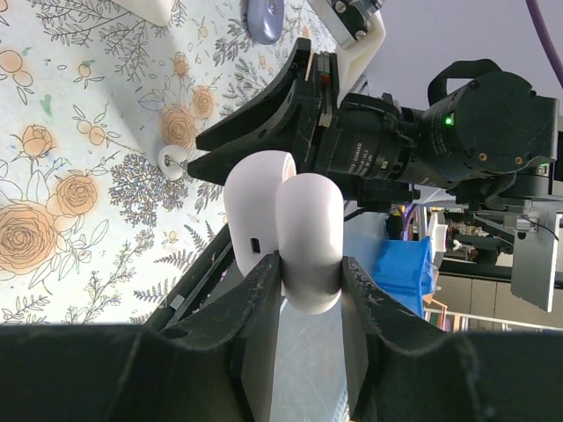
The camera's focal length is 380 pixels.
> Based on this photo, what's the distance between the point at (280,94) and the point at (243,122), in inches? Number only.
1.5
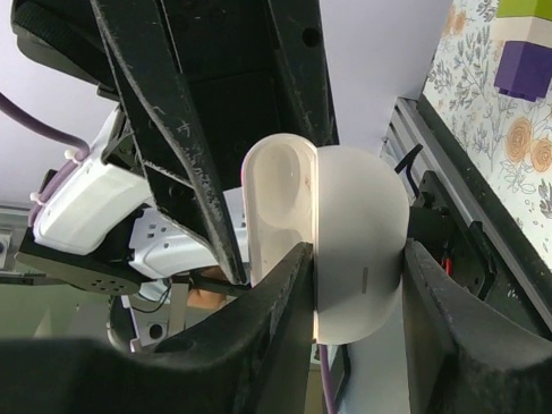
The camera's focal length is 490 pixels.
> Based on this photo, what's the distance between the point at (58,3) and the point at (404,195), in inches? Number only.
8.2
